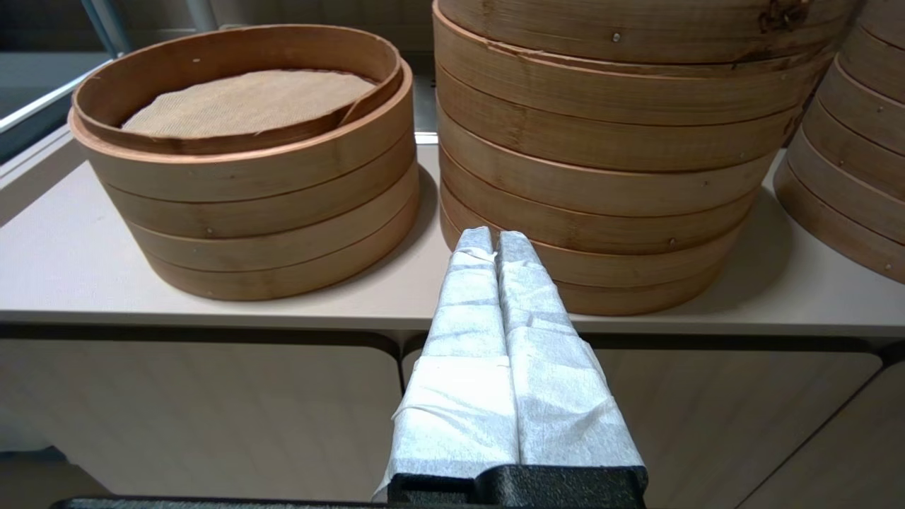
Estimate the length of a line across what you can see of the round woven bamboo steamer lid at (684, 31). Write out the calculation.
Actual span ≈ 20.6 cm
Endpoints: (471, 31), (839, 31)
Span in pixels = 839 - 471 = 368 px
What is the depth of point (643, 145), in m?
0.271
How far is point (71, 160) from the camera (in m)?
0.558
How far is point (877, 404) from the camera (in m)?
0.418
